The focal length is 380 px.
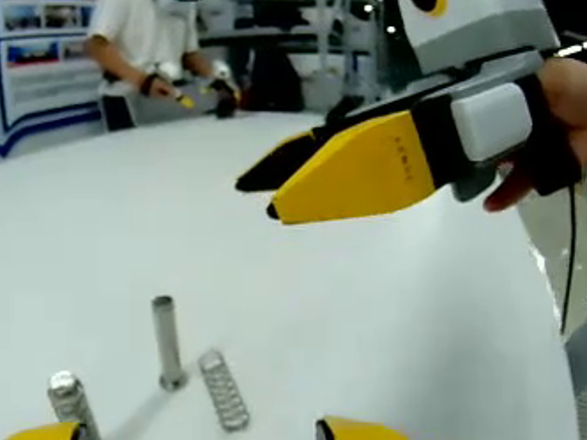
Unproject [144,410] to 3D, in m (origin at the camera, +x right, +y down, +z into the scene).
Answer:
(-0.076, 0.104, 0.172)

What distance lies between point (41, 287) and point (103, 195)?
0.27 meters

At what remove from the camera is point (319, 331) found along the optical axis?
0.26m

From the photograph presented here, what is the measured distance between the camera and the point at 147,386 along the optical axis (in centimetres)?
18.9

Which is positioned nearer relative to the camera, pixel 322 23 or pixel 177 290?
pixel 177 290

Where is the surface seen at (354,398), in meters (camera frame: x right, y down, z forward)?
(0.040, 0.100, 0.197)

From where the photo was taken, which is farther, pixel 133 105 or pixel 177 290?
pixel 133 105

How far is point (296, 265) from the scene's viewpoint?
0.34 m

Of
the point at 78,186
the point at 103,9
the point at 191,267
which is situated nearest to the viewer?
the point at 191,267

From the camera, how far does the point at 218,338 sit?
240mm

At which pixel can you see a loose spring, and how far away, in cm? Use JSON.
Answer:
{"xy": [225, 389], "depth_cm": 18.7}

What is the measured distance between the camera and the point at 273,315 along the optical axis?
0.882 feet

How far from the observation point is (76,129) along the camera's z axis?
2171mm

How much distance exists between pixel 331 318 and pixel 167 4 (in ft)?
4.68

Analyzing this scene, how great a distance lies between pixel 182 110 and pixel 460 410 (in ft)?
5.09

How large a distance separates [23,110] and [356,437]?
7.972 feet

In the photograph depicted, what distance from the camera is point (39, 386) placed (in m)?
0.17

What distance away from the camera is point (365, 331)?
0.26m
